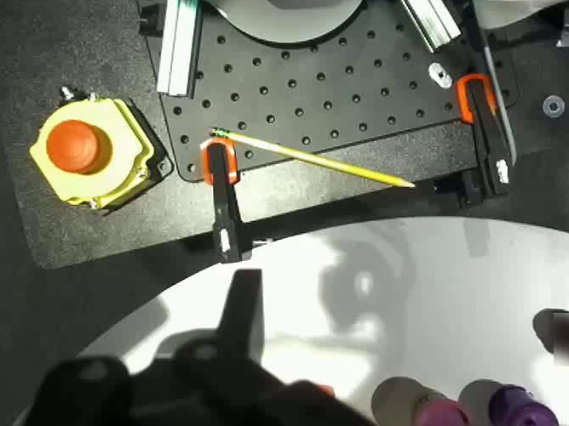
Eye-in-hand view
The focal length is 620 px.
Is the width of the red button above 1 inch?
Yes.
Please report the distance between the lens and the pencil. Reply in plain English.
The estimated depth of the pencil from the camera is 21.1 inches.
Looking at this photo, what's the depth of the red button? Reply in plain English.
The distance from the camera to the red button is 18.0 inches.
